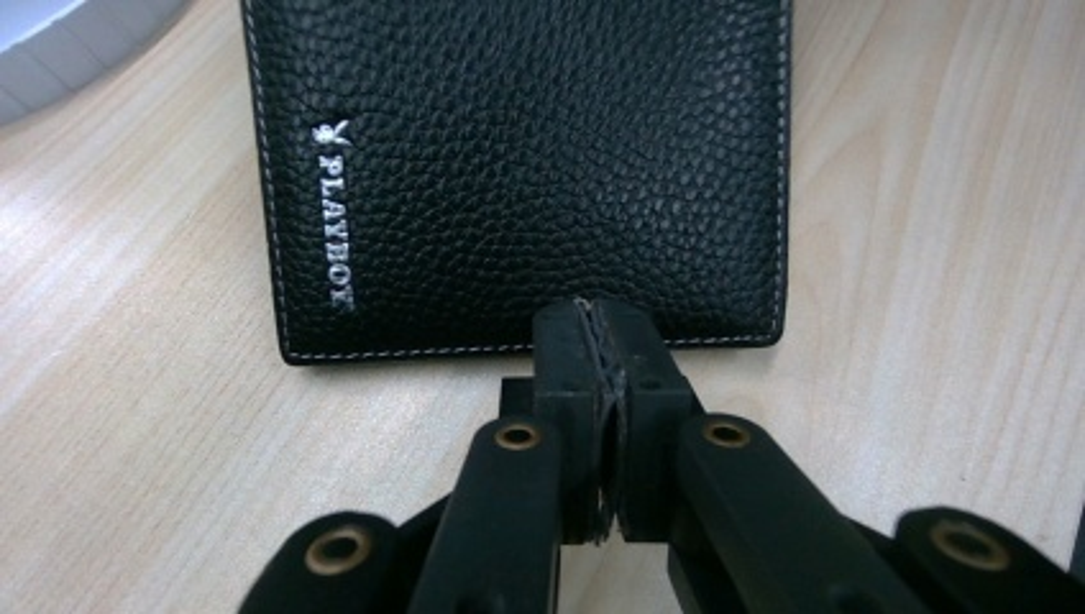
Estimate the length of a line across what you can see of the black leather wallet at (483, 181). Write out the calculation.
True span ≈ 10.2 cm
Edge pixels: (262, 181), (786, 181)
Apparent span = 786 - 262 = 524 px
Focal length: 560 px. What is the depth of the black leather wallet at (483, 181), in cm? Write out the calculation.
Distance from the camera = focal length × true span / apparent span = 560 × 10.2 / 524 = 10.9 cm
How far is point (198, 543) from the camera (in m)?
0.10
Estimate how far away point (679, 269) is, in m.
0.11
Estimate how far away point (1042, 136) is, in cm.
13.3
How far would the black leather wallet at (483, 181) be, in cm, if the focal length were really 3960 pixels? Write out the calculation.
Distance from the camera = focal length × true span / apparent span = 3960 × 10.2 / 524 = 77.1 cm
